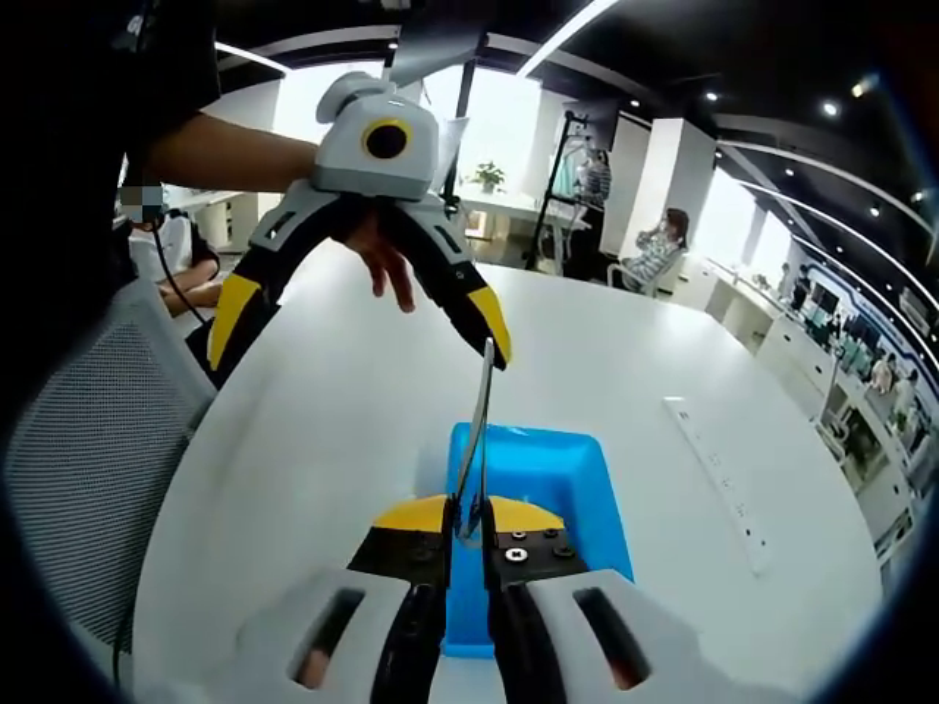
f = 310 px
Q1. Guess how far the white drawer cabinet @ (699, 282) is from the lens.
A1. Its depth is about 241.9 cm.

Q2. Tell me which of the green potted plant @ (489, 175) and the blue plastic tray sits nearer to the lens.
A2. The blue plastic tray sits closer.

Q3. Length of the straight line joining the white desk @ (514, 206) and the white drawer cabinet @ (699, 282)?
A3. My estimate is 203.6 cm.

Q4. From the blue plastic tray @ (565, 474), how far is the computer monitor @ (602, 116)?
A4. roughly 184.9 cm

